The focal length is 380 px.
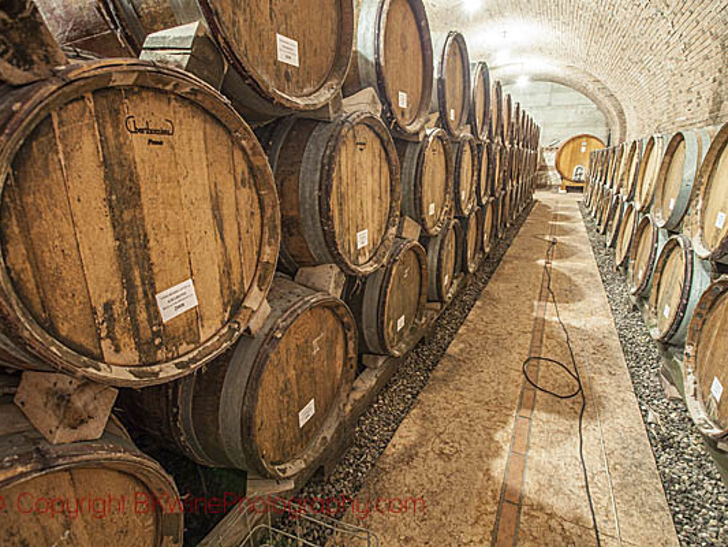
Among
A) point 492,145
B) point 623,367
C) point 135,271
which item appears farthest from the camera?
point 492,145

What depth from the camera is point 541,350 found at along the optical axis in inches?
143

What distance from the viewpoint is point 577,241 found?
8.09 m

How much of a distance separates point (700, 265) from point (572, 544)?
2.25 metres

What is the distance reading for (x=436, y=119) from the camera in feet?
10.8

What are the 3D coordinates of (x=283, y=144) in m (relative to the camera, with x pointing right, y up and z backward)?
(-0.39, 0.62, -1.82)

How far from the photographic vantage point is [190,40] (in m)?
1.10

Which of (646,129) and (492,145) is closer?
(492,145)

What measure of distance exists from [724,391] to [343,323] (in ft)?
7.13

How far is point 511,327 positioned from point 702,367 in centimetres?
182

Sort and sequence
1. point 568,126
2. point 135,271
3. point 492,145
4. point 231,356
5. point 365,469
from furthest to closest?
1. point 568,126
2. point 492,145
3. point 365,469
4. point 231,356
5. point 135,271

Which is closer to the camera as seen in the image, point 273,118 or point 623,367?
point 273,118

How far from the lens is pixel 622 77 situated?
9313 mm

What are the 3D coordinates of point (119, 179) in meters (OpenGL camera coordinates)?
(-0.63, 0.24, -0.99)

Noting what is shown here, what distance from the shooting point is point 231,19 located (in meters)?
1.25

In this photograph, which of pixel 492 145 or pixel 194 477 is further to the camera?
pixel 492 145

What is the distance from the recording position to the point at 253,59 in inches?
53.9

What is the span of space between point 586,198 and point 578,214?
2292 mm

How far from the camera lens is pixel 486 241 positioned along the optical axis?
239 inches

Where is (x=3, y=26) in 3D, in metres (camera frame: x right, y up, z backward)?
(-0.67, 0.46, -0.72)

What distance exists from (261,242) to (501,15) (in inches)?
400

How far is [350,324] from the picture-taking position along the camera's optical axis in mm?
2116

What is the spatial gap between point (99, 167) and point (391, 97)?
1.88 meters
